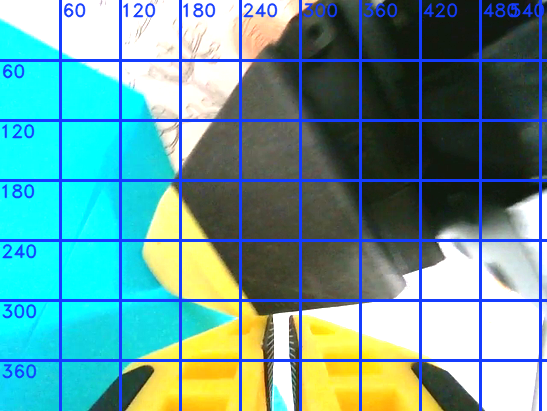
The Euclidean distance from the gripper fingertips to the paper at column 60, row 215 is 7.1 centimetres.
